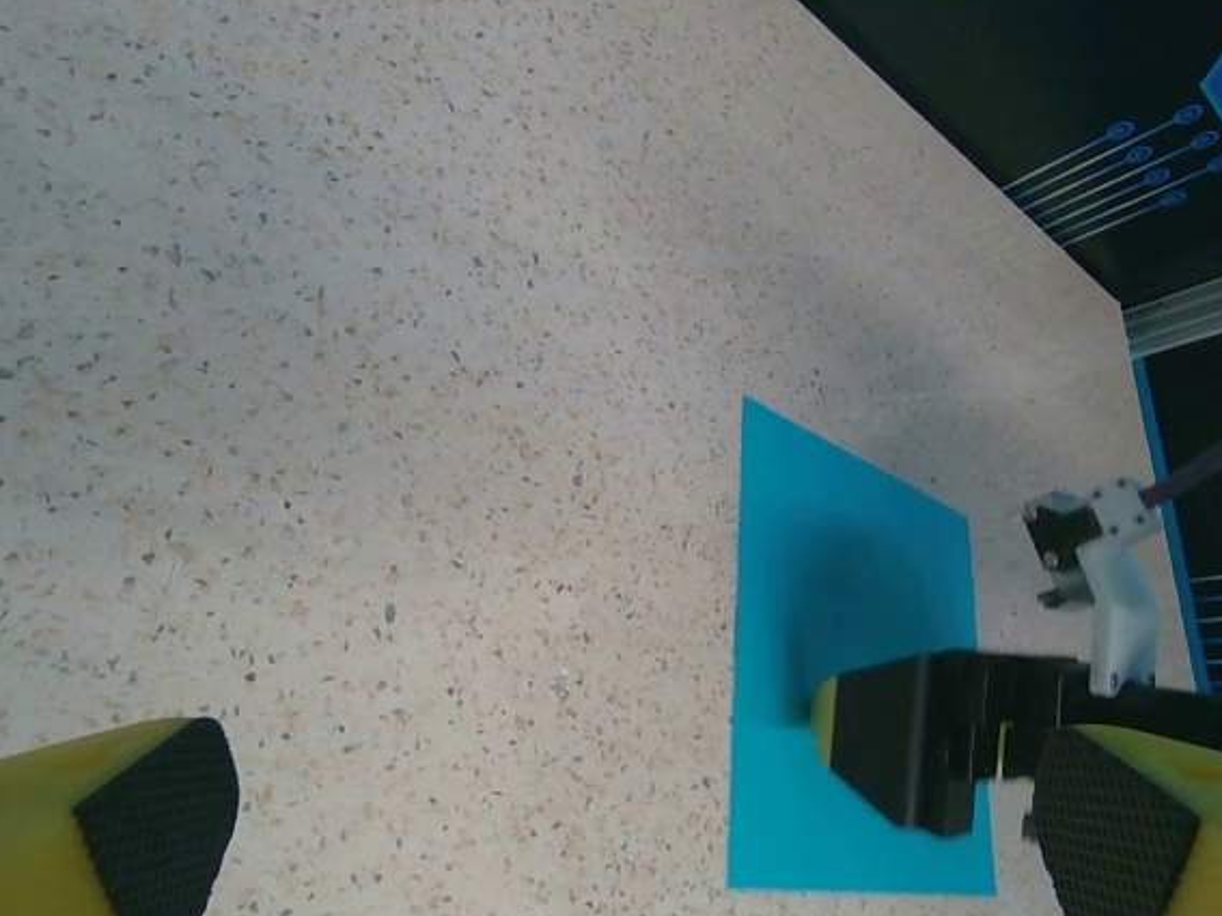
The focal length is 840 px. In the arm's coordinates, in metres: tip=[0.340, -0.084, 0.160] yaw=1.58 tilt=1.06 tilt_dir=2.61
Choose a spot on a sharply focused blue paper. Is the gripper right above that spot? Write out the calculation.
Sharply focused blue paper: at (852, 580)
Going straight down, the gripper lands at: (205, 768)
Offset right in the image ~ 0.272 m
Offset up in the image ~ 0.089 m
Image right, in the arm's axes = (cos(yaw), sin(yaw)) = (cos(1.58), sin(1.58)) = (-0.009, 1.000)
Image up, in the arm's axes = (-sin(yaw), cos(yaw)) = (-1.000, -0.009)
Move = offset right * image right + offset up * image up = 0.272 * (-0.009, 1.000) + 0.089 * (-1.000, -0.009) = (-0.091, 0.271) m
Target = tip + move = (0.340, -0.084) + (-0.091, 0.271) = (0.249, 0.187) m
Length of the move = sqrt((-0.091)**2 + 0.271**2) = 0.286 m
Lined up (within 0.02 m)? 0.286 >= 0.02, so no
